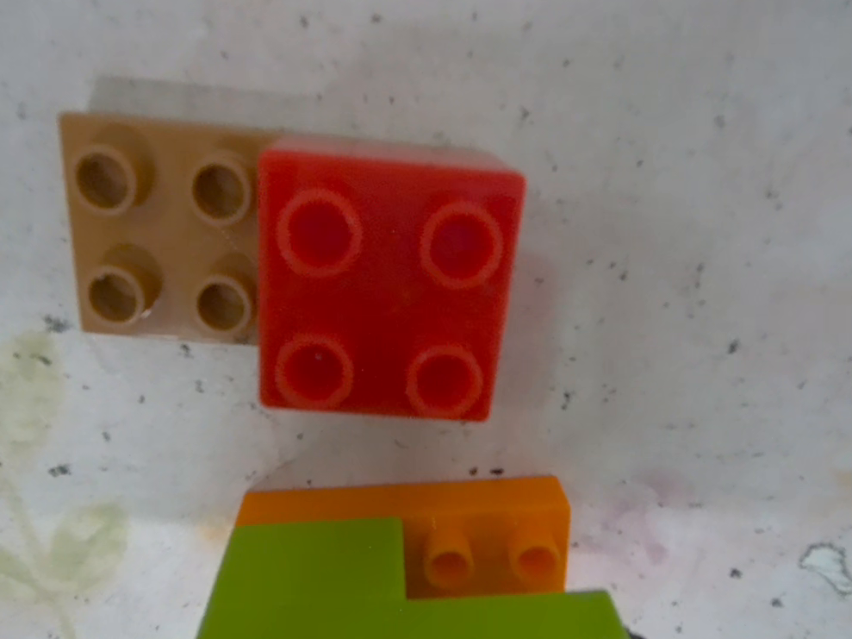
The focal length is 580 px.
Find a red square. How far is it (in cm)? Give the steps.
Location: (389, 226)
Edge pixels: (260, 269), (508, 287)
Size in pixels = sqrt((508 - 260)^2 + (287 - 269)^2) = 249 px
True size: about 3.1 cm
Distance = focal length * true size / size in pixels = 580 * 3.1 / 249 = 7.2 cm
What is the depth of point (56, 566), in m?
0.121
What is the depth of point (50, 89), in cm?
8.9
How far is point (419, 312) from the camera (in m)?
0.071
